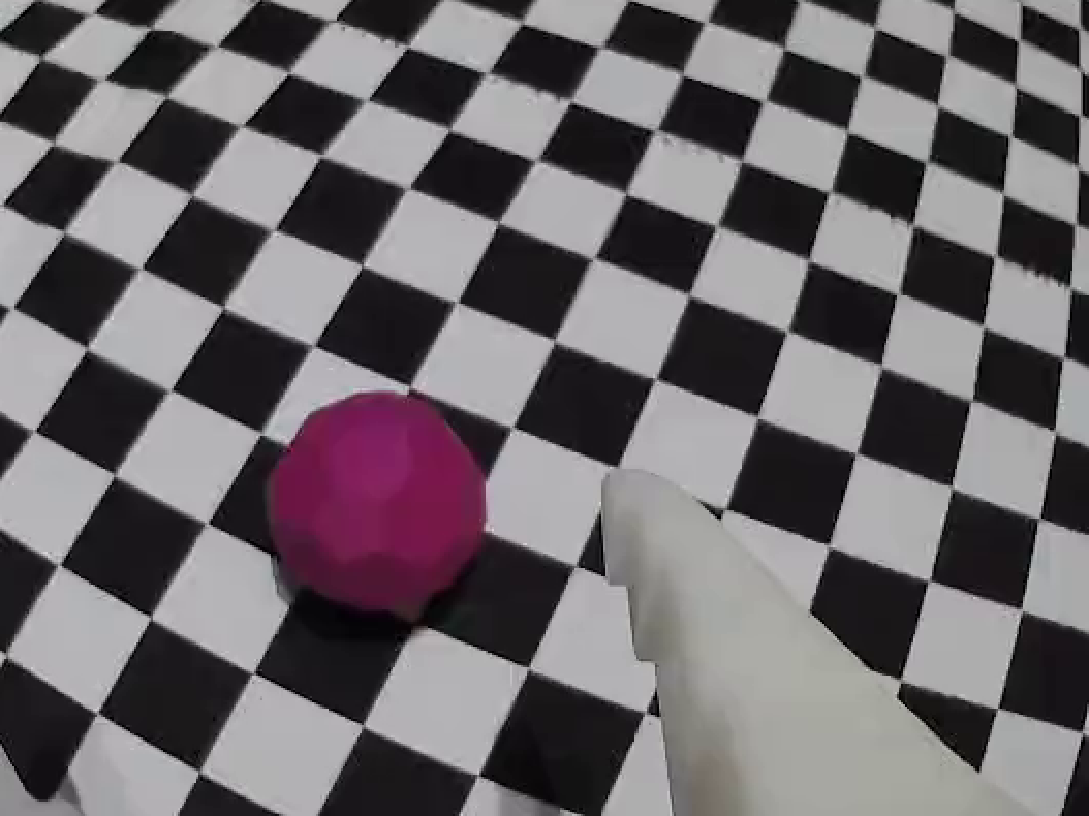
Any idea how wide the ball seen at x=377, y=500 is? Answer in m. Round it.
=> About 0.03 metres.
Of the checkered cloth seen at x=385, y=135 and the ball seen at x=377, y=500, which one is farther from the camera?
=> The checkered cloth.
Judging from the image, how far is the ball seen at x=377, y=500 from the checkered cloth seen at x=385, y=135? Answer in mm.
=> About 101 millimetres.
